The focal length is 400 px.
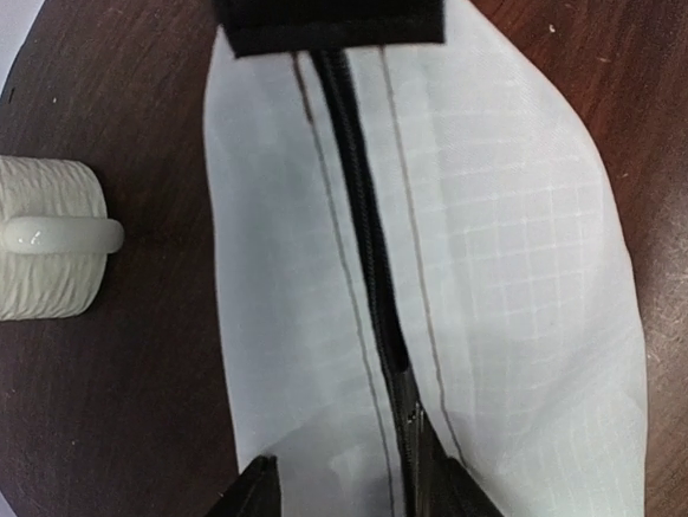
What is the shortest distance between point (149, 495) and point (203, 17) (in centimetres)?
29.8

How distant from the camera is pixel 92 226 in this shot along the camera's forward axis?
0.530ft

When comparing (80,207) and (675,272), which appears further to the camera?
(80,207)

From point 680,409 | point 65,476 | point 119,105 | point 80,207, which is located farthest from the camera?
point 65,476

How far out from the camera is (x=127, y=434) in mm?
214

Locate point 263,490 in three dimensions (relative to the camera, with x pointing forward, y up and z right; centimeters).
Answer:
(8.1, -5.4, -1.9)

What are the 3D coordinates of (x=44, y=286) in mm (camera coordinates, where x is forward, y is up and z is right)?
(172, -14, -160)

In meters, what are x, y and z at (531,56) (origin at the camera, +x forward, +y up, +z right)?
(0.136, 0.083, 0.076)

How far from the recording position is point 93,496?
237 mm

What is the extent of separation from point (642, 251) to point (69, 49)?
0.388 m

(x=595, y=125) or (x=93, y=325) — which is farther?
(x=93, y=325)

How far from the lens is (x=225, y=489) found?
189 mm

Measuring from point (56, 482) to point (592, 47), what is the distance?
0.487 m

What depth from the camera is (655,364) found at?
12.2 cm

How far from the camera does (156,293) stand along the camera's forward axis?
7.84 inches

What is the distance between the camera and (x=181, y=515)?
20.3cm

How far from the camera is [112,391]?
21.6 cm

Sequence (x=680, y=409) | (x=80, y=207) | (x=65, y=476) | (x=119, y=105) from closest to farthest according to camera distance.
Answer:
(x=680, y=409) < (x=80, y=207) < (x=119, y=105) < (x=65, y=476)

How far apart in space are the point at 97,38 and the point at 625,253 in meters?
0.341

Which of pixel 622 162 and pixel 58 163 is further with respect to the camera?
pixel 58 163

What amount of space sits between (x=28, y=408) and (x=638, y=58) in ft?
1.590

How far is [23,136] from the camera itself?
0.845 ft

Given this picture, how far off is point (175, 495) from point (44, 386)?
6.06 inches
